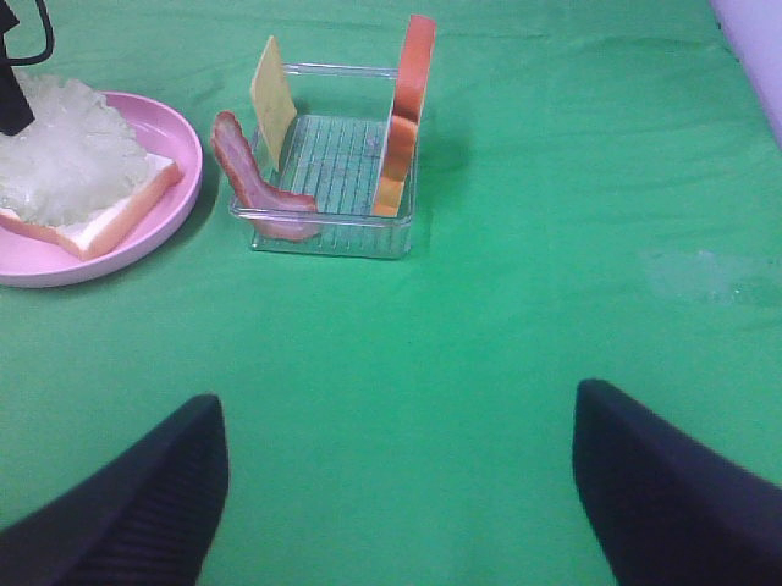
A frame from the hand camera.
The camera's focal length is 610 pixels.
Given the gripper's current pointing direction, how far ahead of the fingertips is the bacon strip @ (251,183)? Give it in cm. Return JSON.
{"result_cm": 34.6}

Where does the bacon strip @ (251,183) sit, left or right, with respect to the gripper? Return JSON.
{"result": "left"}

